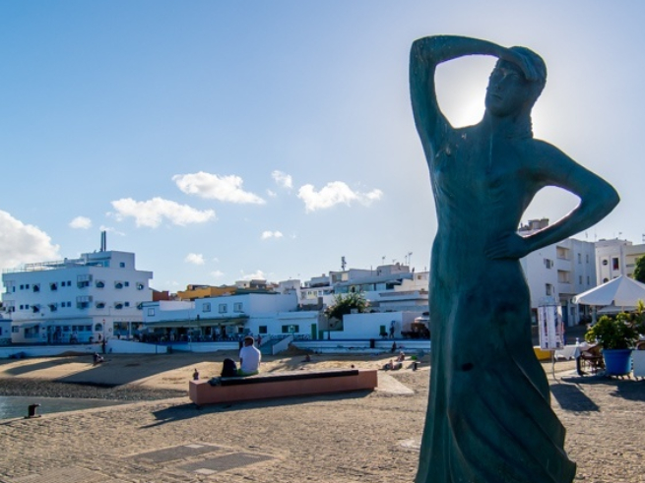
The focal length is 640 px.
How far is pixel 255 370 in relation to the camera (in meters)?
12.9

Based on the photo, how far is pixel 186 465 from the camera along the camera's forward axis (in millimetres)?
6746

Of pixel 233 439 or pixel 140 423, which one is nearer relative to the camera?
pixel 233 439

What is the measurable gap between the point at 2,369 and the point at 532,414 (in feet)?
136

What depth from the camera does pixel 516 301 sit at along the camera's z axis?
292cm

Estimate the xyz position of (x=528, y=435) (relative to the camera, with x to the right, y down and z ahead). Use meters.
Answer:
(0.90, 0.85, 2.80)

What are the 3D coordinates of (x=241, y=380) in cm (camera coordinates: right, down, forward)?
(-155, 266, 1214)

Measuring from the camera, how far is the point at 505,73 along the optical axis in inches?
122

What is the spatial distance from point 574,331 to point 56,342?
42765 mm

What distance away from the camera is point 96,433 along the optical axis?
9.25 meters

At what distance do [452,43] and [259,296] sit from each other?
50.5 meters

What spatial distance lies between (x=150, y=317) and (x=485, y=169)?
196 ft

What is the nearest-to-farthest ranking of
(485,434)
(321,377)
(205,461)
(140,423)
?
(485,434) < (205,461) < (140,423) < (321,377)

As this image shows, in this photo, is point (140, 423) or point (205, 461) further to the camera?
point (140, 423)

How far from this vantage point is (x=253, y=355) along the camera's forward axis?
12.9 meters

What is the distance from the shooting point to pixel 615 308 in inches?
1586

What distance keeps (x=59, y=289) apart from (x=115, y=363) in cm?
2507

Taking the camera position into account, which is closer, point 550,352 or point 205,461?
point 205,461

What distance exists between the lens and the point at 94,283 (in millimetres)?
59455

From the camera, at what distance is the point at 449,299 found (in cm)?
308

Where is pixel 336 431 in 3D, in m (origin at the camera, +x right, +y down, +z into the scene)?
(0.19, 2.60, 8.70)

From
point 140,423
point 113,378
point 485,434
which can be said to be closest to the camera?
point 485,434

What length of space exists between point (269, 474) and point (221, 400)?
5.85m
